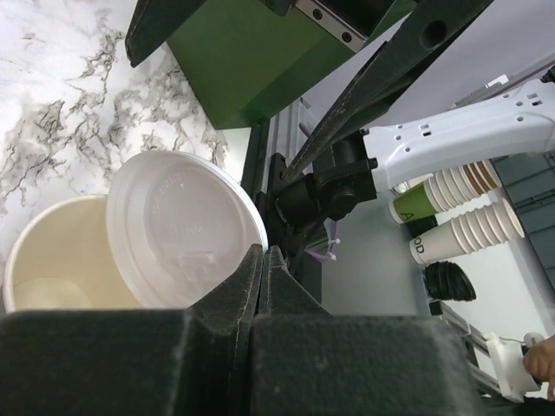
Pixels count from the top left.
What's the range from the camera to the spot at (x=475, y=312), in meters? I'd estimate 1.178 meters.
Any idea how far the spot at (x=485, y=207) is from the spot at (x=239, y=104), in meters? Roughly 0.569 meters.
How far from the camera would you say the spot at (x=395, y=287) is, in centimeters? Close to 65.9 centimeters.
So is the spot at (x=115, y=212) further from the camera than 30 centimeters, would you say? nope
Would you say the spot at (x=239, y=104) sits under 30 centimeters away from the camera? nope
